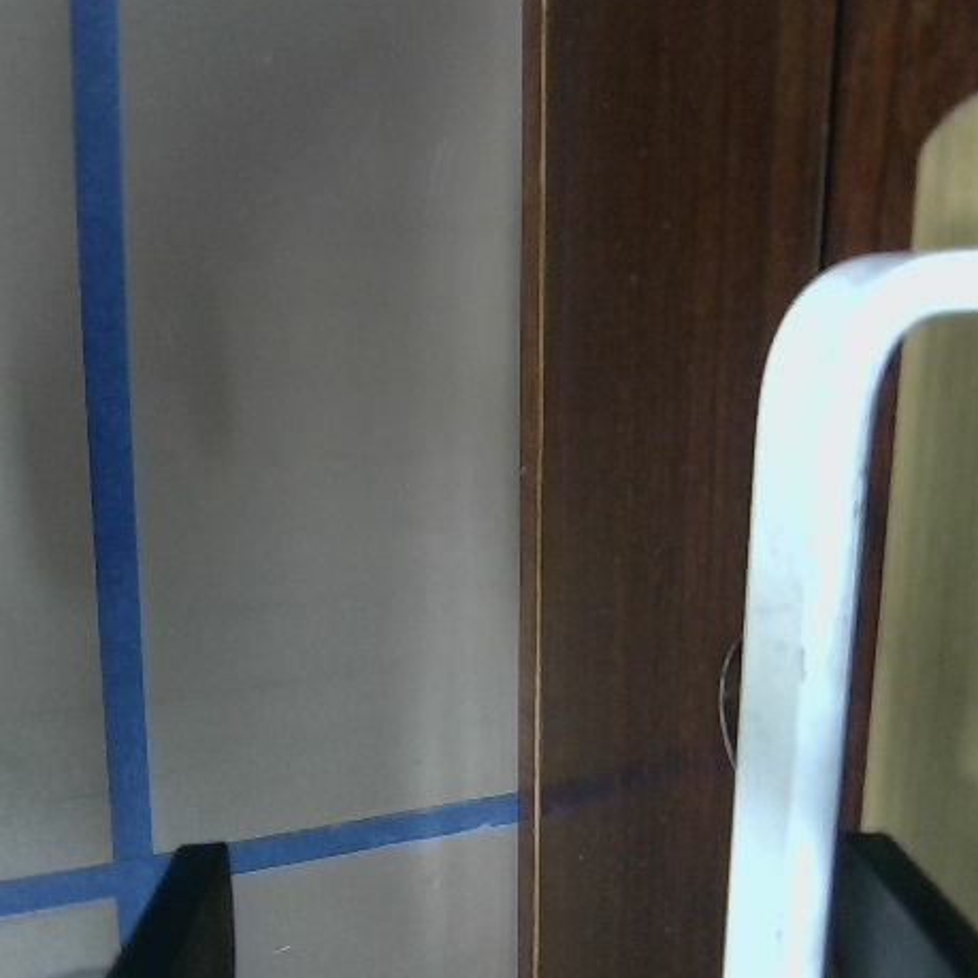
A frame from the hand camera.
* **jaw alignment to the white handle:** right: 3.4 centimetres and up: 8.3 centimetres
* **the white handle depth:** 11.6 centimetres
